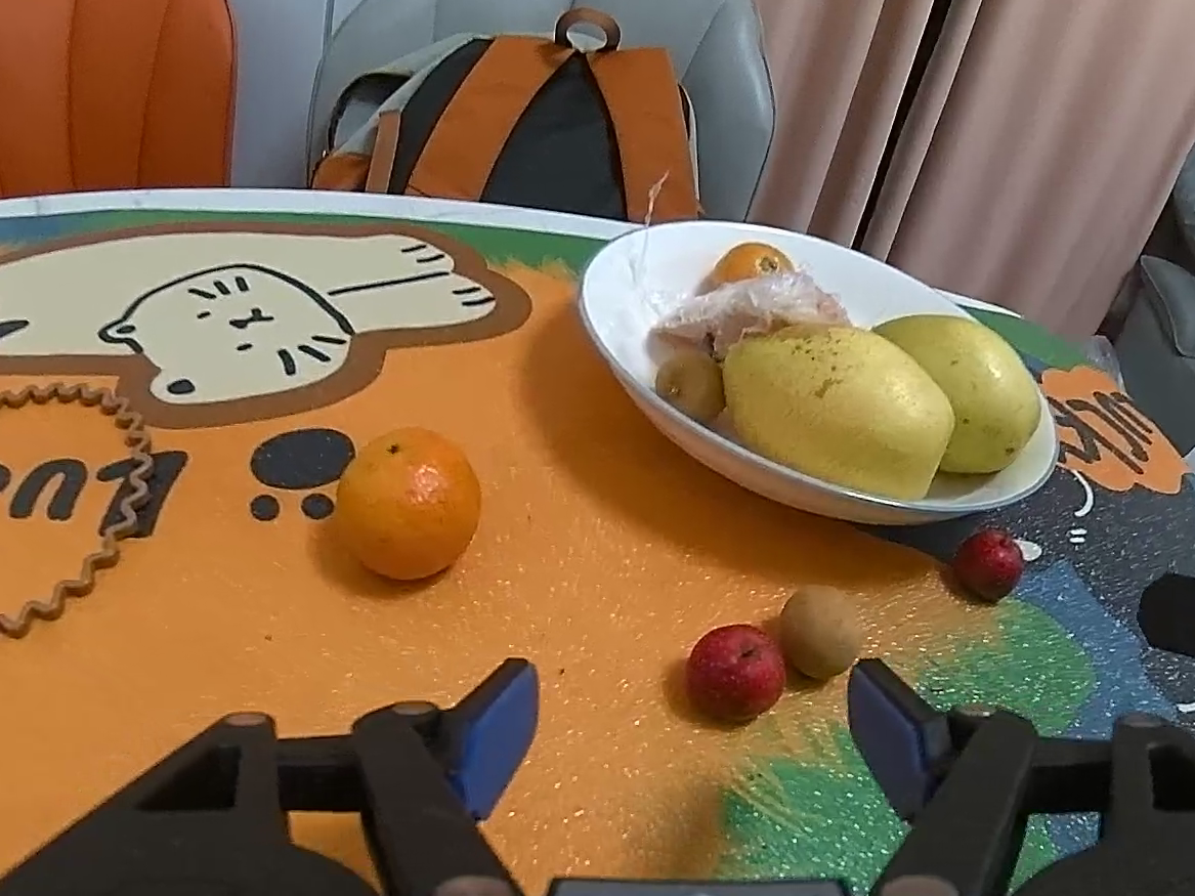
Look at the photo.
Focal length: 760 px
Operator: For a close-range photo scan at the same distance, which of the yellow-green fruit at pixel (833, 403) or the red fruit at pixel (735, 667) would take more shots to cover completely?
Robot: the yellow-green fruit
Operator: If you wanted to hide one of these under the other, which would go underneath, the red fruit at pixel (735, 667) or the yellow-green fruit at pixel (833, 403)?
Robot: the red fruit
